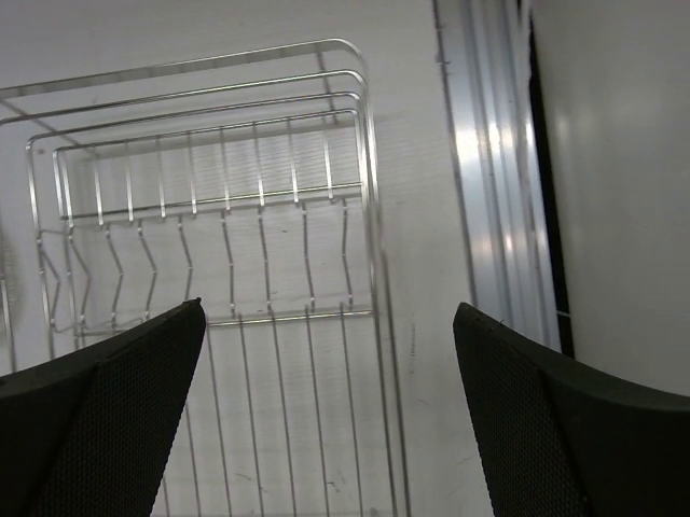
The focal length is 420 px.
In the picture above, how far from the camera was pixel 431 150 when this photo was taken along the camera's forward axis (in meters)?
0.370

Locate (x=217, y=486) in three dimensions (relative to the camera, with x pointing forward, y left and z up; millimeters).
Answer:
(407, 125, -215)

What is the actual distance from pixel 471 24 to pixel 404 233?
197mm

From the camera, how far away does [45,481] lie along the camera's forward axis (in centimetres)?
7.2

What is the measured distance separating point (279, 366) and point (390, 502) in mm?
163

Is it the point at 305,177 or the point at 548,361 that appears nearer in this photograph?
the point at 548,361

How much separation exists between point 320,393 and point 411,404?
0.083m

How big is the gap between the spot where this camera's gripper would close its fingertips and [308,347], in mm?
249

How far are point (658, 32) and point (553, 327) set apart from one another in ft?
0.822

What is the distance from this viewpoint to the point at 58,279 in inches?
16.19

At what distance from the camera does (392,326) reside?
15.01 inches

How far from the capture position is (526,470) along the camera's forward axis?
9.0 centimetres

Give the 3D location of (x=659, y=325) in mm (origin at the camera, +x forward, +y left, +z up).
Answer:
(318, -239, -46)

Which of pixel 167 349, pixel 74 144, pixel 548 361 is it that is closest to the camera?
pixel 548 361

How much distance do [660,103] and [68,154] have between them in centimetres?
51.0

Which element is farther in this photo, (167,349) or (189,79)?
(189,79)

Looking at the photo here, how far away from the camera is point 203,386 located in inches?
15.85

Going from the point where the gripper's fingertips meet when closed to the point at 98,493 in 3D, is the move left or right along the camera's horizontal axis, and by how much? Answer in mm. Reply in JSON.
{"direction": "left", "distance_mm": 45}

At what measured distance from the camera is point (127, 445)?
98mm

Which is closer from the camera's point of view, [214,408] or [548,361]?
[548,361]

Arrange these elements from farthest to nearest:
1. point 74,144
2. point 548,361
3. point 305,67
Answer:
1. point 74,144
2. point 305,67
3. point 548,361

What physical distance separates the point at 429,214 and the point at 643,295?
179mm

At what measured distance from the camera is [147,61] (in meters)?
0.391

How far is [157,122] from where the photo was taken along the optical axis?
393 mm

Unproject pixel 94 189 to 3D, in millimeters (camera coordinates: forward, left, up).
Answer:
(404, 242, 73)

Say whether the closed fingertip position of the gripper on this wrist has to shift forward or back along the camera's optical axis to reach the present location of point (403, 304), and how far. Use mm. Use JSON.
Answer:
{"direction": "forward", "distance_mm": 229}

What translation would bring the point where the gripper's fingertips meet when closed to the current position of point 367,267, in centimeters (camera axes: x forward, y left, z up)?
(23.2, -2.6, 1.4)
